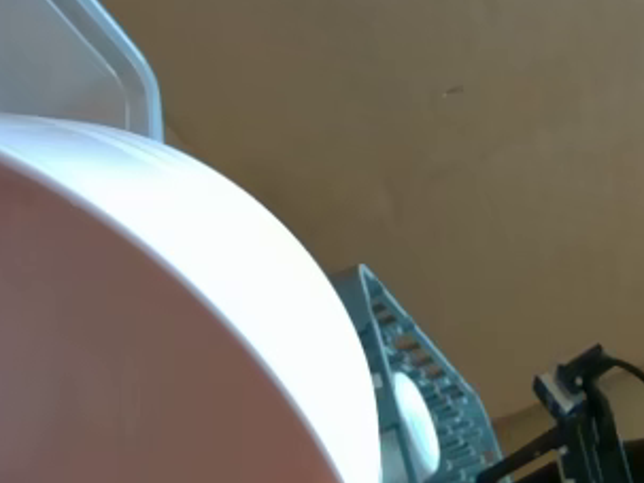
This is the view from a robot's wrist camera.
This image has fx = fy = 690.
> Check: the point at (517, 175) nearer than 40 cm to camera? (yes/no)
No
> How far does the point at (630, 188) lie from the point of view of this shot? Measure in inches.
31.8 in
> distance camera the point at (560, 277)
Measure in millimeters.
931 mm
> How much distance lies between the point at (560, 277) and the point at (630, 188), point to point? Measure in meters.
0.172 m
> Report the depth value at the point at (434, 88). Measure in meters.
0.654 m
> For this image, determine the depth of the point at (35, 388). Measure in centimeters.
14.6 cm
